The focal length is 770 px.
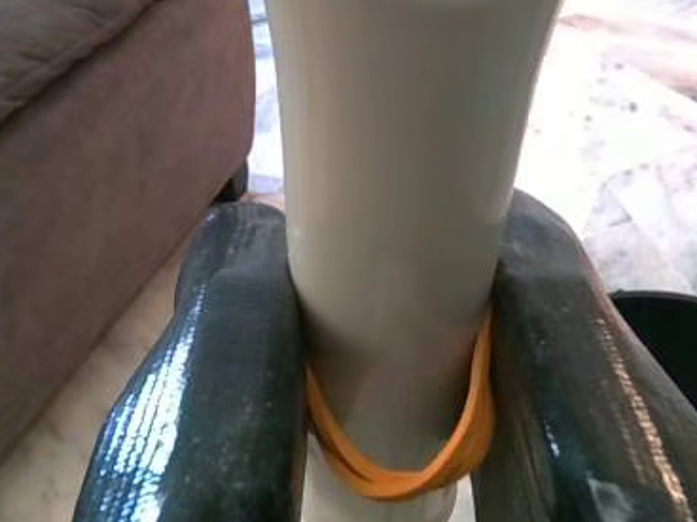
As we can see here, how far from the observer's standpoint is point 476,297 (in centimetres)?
7.4

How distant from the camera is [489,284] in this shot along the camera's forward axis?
0.250 ft

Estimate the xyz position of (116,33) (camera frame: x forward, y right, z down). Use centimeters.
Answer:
(96.6, -29.8, -29.3)

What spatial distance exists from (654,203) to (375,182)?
1.36 meters

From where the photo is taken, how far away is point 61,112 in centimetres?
90.4

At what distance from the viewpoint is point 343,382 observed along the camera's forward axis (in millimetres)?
78

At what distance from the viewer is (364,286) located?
0.07m

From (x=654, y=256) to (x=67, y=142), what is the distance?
2.879ft

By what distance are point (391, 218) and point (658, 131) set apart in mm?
1548

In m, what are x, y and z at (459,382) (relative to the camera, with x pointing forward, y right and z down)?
(0.081, 0.011, 0.012)

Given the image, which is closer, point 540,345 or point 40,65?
point 540,345

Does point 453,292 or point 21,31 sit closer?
point 453,292

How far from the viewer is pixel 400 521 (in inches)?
3.97

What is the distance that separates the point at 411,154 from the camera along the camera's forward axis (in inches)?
2.45

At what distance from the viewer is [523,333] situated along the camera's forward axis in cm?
7.3

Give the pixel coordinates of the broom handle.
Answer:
[400,99]
